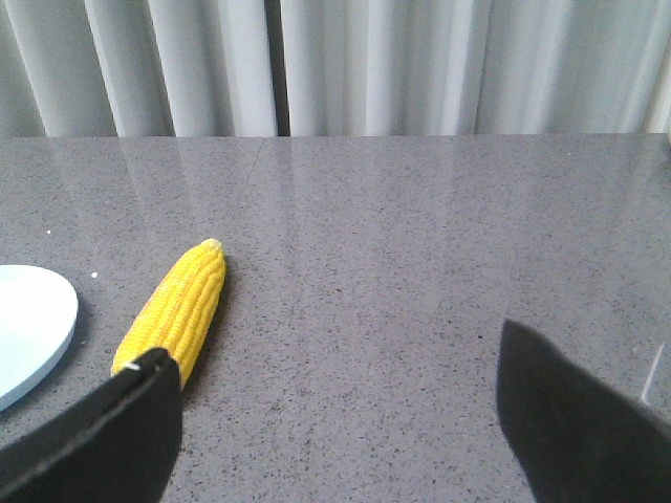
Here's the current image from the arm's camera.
i need the depth for pixel (64, 145)
Use inches. A rough figure will do. Return JSON.
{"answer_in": 30}
Tell me which of pixel (623, 222) and pixel (623, 346) is more distant from the lens. Return JSON.
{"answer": "pixel (623, 222)"}
Quick check: how far is pixel (474, 328) from pixel (64, 145)? Use inches. A rough figure will do. Return JSON.
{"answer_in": 25}
Which object has the greater depth, pixel (545, 286) or pixel (471, 469)? Return JSON.
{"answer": "pixel (545, 286)"}
From the viewpoint of this shot, is pixel (435, 401) under 7.3 in away? Return JSON.
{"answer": false}
Roughly how far is pixel (623, 222) from pixel (435, 401) in the actual scene? Use inches. A rough figure will do. Return JSON.
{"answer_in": 13}
